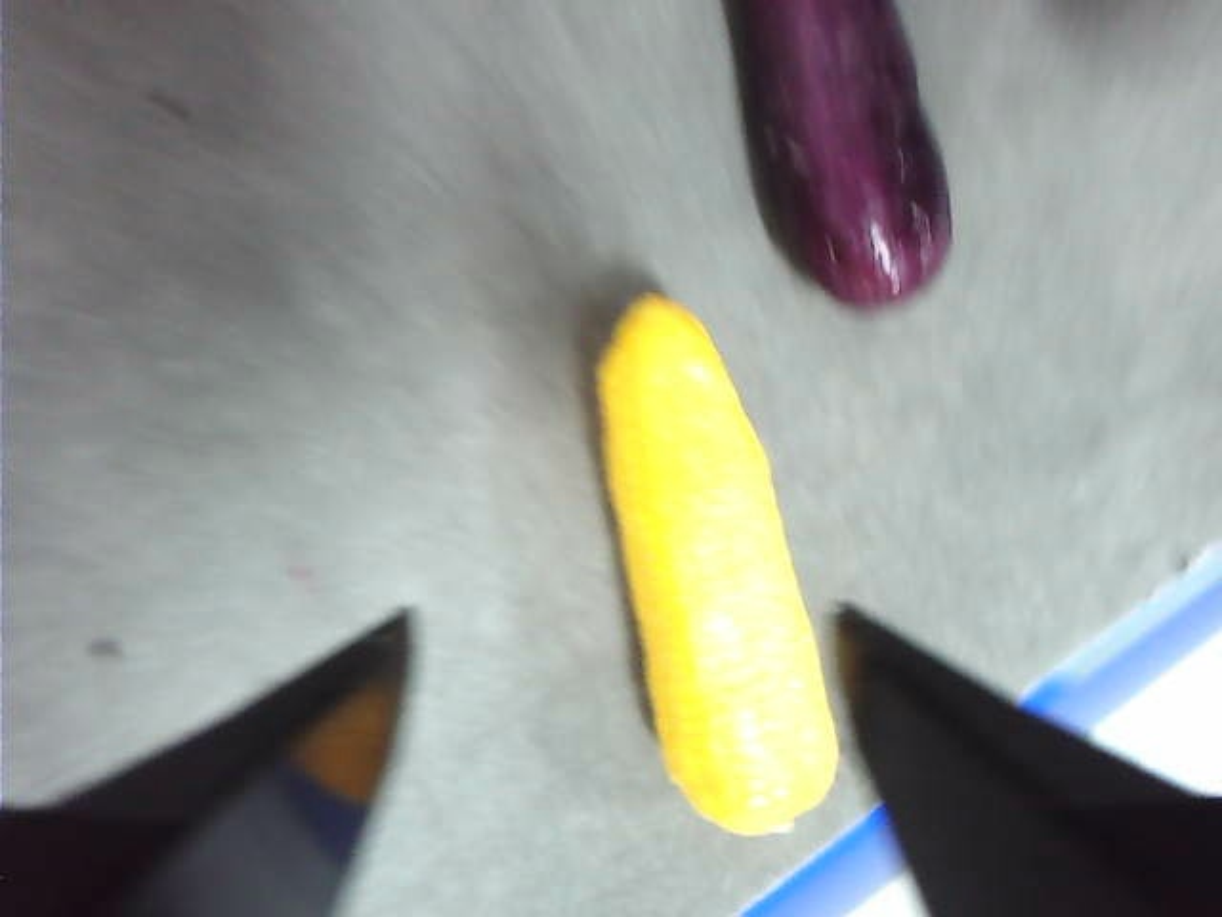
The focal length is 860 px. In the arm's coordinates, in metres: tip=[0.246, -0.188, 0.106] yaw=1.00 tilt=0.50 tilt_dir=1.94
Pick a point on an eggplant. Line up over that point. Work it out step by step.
Eggplant: at (839, 146)
Where the gripper would land: (512, 580)
Gap right in the picture ≈ 0.078 m
Gap up in the picture ≈ 0.110 m
Picture right, in the arm's axes = (cos(yaw), sin(yaw)) = (cos(1.00), sin(1.00)) = (0.540, 0.841)
Picture up, in the arm's axes = (-sin(yaw), cos(yaw)) = (-0.841, 0.540)
Move = gap right × picture right + gap up × picture up = 0.078 × (0.540, 0.841) + 0.110 × (-0.841, 0.540) = (-0.050, 0.125) m
Target = tip + move = (0.246, -0.188) + (-0.050, 0.125) = (0.196, -0.063) m
Length of the move = √((-0.050)² + 0.125²) = 0.135 m
Lined up before moving (within 0.02 m)? 0.135 ≥ 0.02, so no
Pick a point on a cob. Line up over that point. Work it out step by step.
Cob: at (711, 554)
Where the gripper would land: (512, 580)
Gap right in the picture ≈ 0.041 m
Gap up in the picture ≈ 0.008 m
Picture right, in the arm's axes = (cos(yaw), sin(yaw)) = (cos(1.00), sin(1.00)) = (0.540, 0.841)
Picture up, in the arm's axes = (-sin(yaw), cos(yaw)) = (-0.841, 0.540)
Move = gap right × picture right + gap up × picture up = 0.041 × (0.540, 0.841) + 0.008 × (-0.841, 0.540) = (0.015, 0.039) m
Target = tip + move = (0.246, -0.188) + (0.015, 0.039) = (0.261, -0.149) m
Length of the move = √(0.015² + 0.039²) = 0.042 m
Lined up before moving (within 0.02 m)? 0.042 ≥ 0.02, so no
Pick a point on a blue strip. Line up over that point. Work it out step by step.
Blue strip: at (1148, 650)
Where the gripper would land: (512, 580)
Gap right in the picture ≈ 0.217 m
Gap up in the picture ≈ -0.033 m
Picture right, in the arm's axes = (cos(yaw), sin(yaw)) = (cos(1.00), sin(1.00)) = (0.540, 0.841)
Picture up, in the arm's axes = (-sin(yaw), cos(yaw)) = (-0.841, 0.540)
Move = gap right × picture right + gap up × picture up = 0.217 × (0.540, 0.841) + (-0.033) × (-0.841, 0.540) = (0.145, 0.165) m
Target = tip + move = (0.246, -0.188) + (0.145, 0.165) = (0.391, -0.023) m
Length of the move = √(0.145² + 0.165²) = 0.220 m
Lined up before moving (within 0.02 m)? 0.220 ≥ 0.02, so no
